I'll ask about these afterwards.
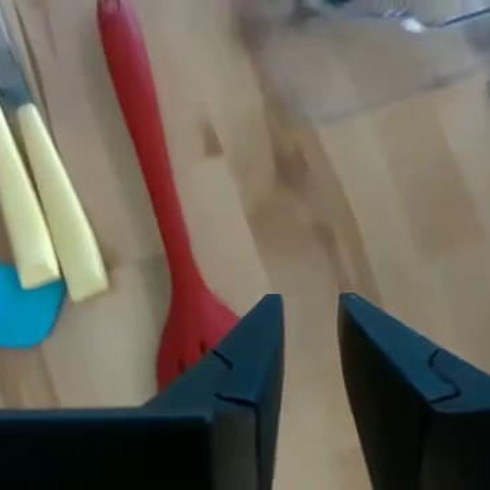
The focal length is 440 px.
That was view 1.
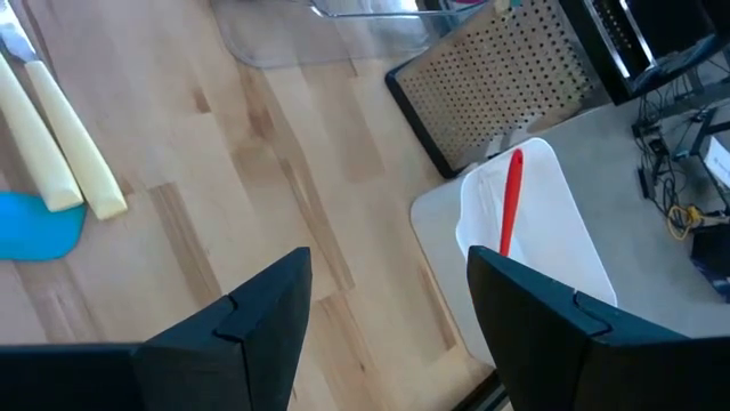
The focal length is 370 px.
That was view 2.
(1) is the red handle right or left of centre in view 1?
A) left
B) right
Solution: A
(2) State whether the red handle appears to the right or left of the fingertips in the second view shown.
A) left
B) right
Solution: B
